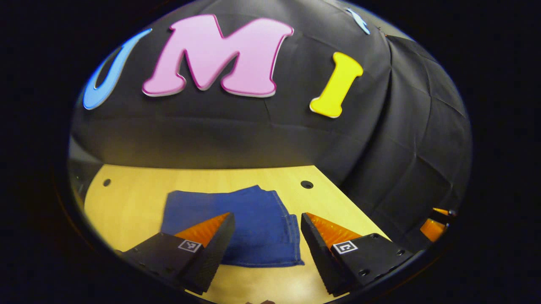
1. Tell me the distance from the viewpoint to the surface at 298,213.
approximately 0.381 metres
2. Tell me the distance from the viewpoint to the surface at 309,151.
approximately 0.559 metres
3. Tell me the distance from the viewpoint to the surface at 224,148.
approximately 0.428 metres
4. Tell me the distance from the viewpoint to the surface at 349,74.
approximately 0.346 metres
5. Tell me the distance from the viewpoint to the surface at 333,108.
approximately 0.434 metres
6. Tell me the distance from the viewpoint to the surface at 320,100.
approximately 0.399 metres
